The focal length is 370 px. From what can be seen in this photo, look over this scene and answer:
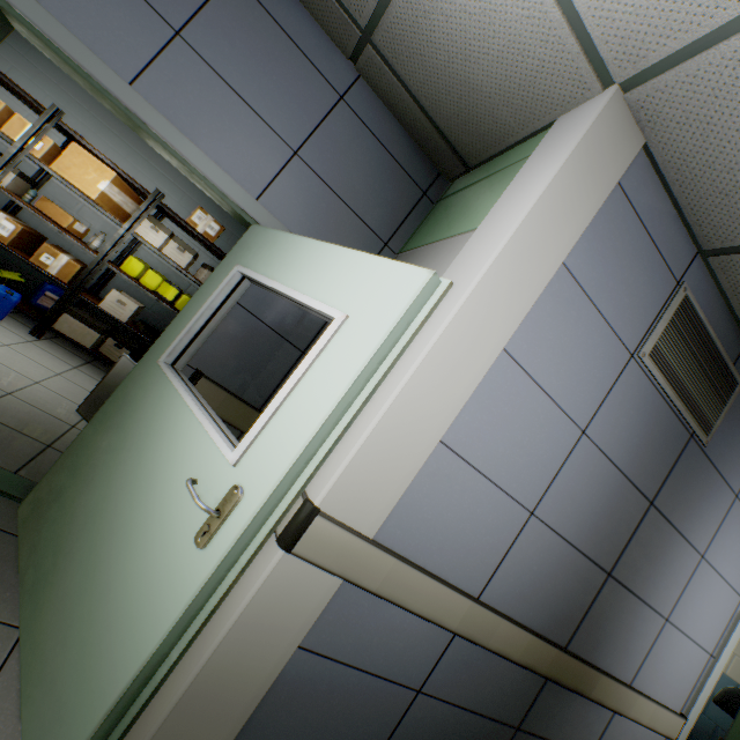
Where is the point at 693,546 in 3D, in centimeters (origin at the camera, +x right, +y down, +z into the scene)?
(213, 116, 244)

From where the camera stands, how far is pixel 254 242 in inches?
82.0

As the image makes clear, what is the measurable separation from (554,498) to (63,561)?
7.36 ft

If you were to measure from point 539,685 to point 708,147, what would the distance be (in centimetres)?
277

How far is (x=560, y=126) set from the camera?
5.82ft

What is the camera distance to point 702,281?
2070mm

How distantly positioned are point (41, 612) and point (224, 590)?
939 millimetres

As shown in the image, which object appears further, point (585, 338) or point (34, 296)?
point (34, 296)

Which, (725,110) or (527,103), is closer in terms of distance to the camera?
(725,110)

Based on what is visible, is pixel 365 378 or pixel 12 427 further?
pixel 12 427

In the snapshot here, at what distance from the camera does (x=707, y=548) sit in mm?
2516

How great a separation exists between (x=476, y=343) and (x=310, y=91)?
2.00 metres

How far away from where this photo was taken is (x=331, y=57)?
2.34 meters

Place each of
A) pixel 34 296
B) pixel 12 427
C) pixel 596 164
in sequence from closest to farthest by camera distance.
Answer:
1. pixel 596 164
2. pixel 12 427
3. pixel 34 296

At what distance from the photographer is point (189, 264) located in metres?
5.14

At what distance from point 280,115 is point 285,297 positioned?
4.40 ft

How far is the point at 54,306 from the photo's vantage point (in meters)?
4.38

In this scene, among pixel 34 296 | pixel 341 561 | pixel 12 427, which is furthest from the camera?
pixel 34 296

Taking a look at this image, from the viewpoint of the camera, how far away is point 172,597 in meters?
1.16

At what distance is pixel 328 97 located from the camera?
2369mm

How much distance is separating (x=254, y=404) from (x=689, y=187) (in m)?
2.63

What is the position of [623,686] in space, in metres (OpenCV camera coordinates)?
(1.56, 1.94, 2.27)

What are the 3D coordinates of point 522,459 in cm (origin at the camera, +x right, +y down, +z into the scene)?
(72, 42, 175)
